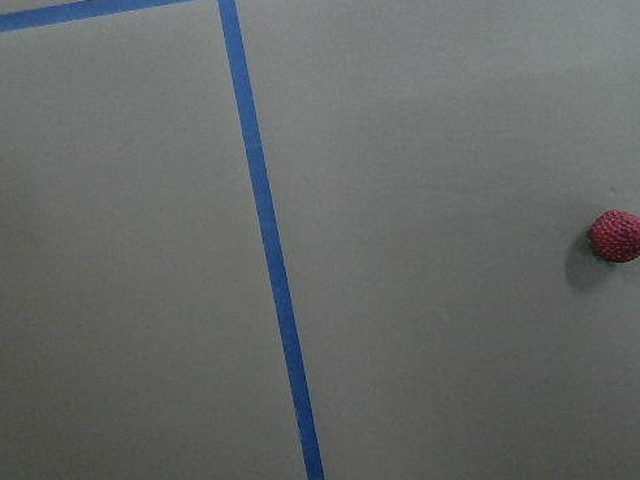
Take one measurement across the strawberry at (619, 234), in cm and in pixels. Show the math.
Real size: about 2.8 cm
Opposite edges: (607, 259), (629, 214)
Apparent size = sqrt((629 - 607)^2 + (259 - 214)^2) = 50 px
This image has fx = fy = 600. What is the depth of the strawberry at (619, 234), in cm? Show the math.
Depth = focal length * real size / apparent size = 600 * 2.8 / 50 = 33.6 cm
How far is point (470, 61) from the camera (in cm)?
35.6
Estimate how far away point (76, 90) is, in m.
0.343
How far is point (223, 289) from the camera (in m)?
0.349
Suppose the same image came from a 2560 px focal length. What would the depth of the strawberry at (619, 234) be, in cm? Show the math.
Depth = focal length * real size / apparent size = 2560 * 2.8 / 50 = 143.4 cm
